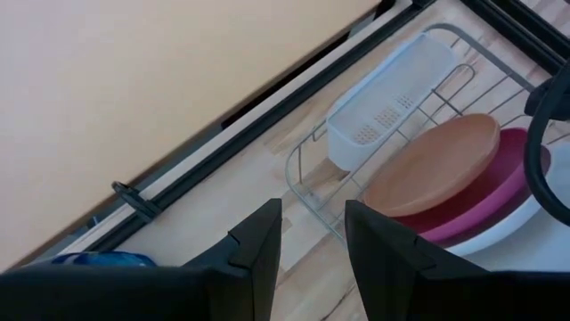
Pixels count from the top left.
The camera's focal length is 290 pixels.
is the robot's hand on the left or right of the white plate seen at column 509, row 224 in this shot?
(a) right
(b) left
(b) left
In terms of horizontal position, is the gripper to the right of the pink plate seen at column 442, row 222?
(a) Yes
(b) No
(b) No
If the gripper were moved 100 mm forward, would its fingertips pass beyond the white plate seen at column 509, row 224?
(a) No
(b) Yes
(a) No
